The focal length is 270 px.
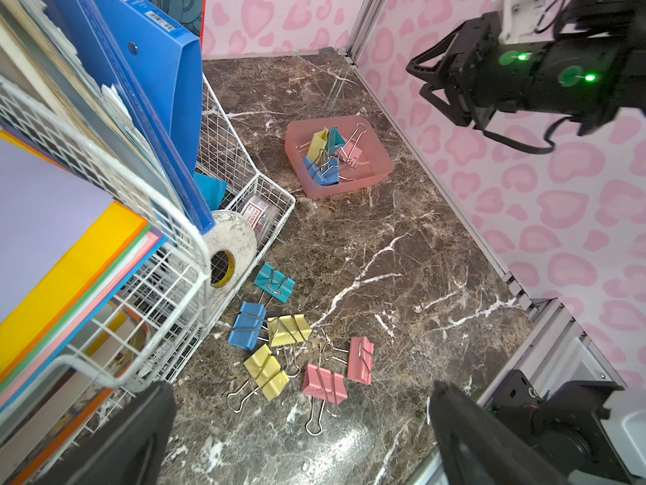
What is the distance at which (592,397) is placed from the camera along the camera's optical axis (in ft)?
1.029

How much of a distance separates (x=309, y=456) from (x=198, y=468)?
120 mm

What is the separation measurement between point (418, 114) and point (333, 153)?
346 mm

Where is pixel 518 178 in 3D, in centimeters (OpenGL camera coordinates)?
(39.3, 12.3, -58.3)

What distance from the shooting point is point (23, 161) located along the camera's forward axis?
130mm

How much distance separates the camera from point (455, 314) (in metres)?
0.477

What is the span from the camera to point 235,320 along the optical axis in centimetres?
33.7

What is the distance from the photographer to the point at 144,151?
0.621 ft

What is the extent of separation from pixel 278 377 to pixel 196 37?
12.74 inches

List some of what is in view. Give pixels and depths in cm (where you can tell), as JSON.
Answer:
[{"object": "pink clip", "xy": [324, 384], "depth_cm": 32.4}, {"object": "wire organiser", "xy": [174, 302]}]

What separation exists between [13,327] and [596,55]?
0.411 m

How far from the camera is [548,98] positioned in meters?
0.265

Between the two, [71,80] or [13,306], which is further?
[71,80]

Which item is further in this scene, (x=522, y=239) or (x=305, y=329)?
(x=522, y=239)

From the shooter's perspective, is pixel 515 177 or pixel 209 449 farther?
pixel 515 177

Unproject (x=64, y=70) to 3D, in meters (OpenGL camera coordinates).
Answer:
(-0.140, 0.087, -0.135)

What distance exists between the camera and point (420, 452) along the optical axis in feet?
1.185

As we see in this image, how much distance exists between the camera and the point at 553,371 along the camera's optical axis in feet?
1.666
